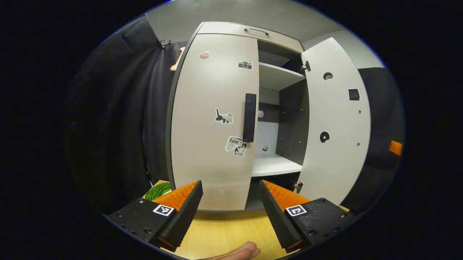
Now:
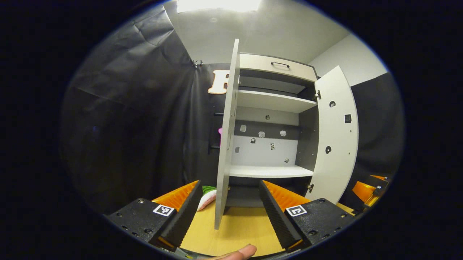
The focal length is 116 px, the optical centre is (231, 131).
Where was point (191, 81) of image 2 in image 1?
[154, 60]
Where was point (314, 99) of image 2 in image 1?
[302, 72]
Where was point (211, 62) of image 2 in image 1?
[180, 40]
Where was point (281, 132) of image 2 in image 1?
[257, 112]
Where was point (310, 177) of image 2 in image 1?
[298, 174]
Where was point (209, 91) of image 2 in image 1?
[171, 68]
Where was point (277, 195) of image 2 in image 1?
on the gripper
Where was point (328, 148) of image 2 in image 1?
[324, 134]
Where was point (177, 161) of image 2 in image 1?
[137, 153]
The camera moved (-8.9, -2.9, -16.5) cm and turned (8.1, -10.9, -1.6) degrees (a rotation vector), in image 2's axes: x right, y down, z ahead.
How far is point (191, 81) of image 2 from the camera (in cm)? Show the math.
Same point in image 1: (154, 60)
Lens distortion: too large to triangulate
Depth by eye ~ 95.8 cm
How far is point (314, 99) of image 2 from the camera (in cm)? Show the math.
Same point in image 1: (302, 72)
Lens distortion: too large to triangulate
Depth by eye ~ 52.2 cm
